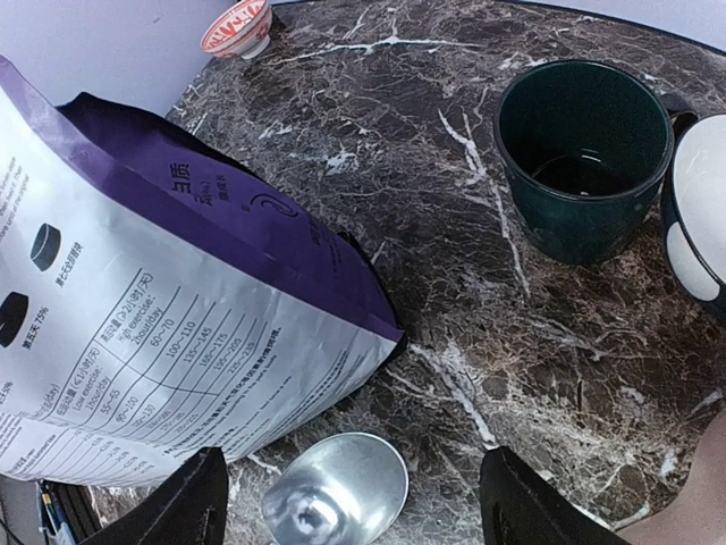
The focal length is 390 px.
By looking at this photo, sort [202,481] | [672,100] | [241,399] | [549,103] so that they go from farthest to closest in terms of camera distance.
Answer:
[672,100], [549,103], [241,399], [202,481]

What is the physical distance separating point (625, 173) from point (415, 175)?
5.91 inches

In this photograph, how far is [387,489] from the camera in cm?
16.5

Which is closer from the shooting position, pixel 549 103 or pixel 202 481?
pixel 202 481

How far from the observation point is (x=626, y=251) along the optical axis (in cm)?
19.5

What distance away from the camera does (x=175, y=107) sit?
0.542m

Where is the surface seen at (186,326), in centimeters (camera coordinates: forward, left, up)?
(11.5, 5.2, -1.7)

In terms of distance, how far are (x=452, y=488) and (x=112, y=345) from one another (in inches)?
7.42

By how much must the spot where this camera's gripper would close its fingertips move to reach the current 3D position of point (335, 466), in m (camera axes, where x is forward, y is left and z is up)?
(0.086, 0.009, -0.045)

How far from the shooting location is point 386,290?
261 mm

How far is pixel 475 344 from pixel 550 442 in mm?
73

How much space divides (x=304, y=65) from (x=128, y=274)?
0.398m

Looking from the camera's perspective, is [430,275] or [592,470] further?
[430,275]

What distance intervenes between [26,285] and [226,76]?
510 mm

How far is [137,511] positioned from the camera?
0.060m

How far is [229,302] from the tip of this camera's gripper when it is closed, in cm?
6.5

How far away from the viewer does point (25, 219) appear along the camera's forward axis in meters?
0.077

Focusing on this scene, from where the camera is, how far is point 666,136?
0.126 meters

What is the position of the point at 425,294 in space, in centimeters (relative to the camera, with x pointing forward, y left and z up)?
(24.7, -4.7, -1.3)

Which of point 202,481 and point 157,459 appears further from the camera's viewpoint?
point 157,459

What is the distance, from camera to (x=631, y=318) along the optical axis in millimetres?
182

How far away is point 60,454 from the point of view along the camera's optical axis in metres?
0.136

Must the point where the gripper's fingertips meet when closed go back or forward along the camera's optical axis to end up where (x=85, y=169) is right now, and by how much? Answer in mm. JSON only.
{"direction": "back", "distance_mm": 17}

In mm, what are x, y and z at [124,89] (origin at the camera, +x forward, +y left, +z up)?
(511, 372, 300)

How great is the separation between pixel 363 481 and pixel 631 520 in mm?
150

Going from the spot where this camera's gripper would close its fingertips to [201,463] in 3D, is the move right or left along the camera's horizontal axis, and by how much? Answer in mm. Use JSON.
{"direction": "left", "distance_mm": 37}

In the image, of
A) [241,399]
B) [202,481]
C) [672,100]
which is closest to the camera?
[202,481]
